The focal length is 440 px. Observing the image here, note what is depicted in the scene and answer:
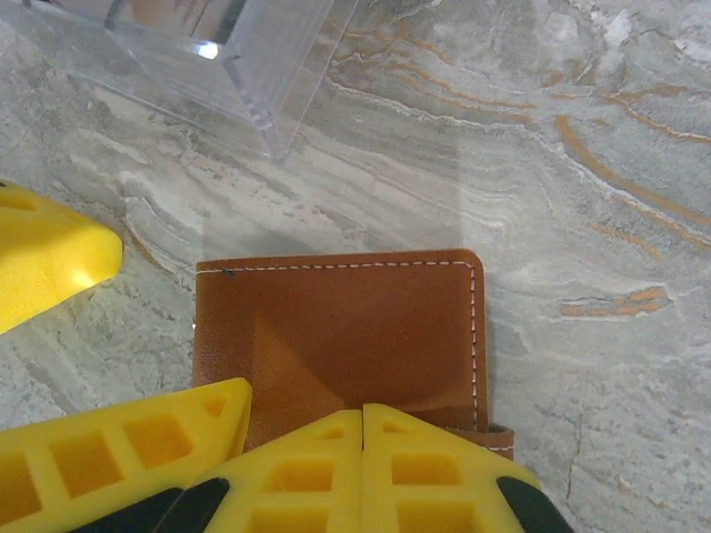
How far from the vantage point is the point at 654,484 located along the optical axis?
0.099 metres

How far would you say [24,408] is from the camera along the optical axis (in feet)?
0.478

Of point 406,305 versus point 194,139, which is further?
point 194,139

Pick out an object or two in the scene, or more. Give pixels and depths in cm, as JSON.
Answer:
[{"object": "card holder", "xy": [344, 333], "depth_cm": 10.4}]

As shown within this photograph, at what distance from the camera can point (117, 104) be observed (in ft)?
0.492

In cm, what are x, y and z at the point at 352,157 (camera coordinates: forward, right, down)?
(12.6, -0.1, -3.2)

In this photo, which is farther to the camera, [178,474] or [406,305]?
[406,305]

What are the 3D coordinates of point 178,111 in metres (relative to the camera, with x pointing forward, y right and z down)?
(0.143, -0.059, -0.052)

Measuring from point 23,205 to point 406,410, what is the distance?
12.6 cm

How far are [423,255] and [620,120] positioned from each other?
0.206 ft

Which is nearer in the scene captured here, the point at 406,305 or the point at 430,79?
the point at 406,305

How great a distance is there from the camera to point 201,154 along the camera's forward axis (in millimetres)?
139

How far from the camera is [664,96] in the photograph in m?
0.108

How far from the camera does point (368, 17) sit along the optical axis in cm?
13.0

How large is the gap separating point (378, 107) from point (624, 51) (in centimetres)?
6.5

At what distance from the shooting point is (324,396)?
10.4 cm

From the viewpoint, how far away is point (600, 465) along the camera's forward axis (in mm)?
102

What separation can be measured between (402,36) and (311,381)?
0.331ft
